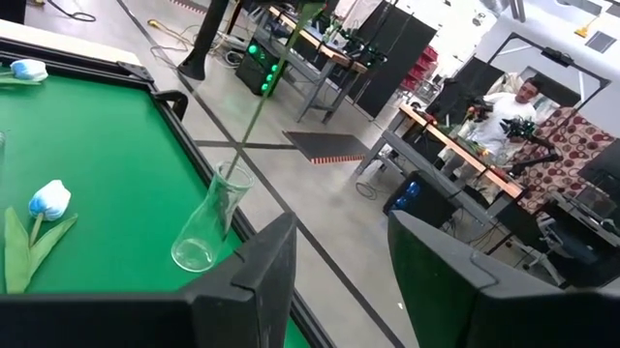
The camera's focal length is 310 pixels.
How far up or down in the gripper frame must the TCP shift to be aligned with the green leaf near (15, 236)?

11.2 centimetres down

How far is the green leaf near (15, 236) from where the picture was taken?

30.8 centimetres

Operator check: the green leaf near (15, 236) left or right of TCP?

left

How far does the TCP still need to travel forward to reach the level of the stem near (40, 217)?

20.3 centimetres

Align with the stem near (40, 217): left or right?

left

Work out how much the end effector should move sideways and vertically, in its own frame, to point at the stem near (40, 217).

30.3 centimetres left, then 10.9 centimetres down

